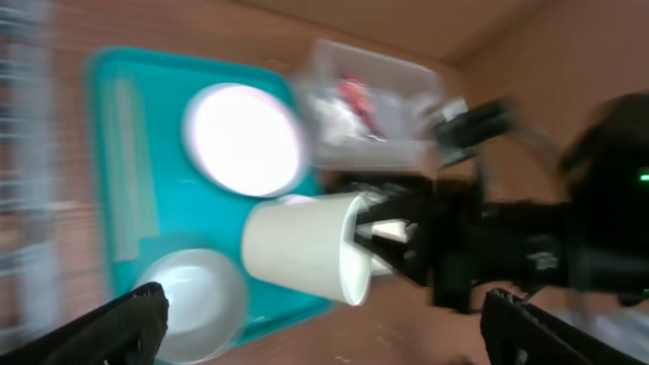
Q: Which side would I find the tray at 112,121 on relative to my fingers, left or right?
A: left
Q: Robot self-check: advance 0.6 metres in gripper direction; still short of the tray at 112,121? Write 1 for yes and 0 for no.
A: 0
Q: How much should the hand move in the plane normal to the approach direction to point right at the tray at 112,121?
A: left by 0.271 metres and down by 0.040 metres
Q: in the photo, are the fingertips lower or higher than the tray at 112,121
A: lower
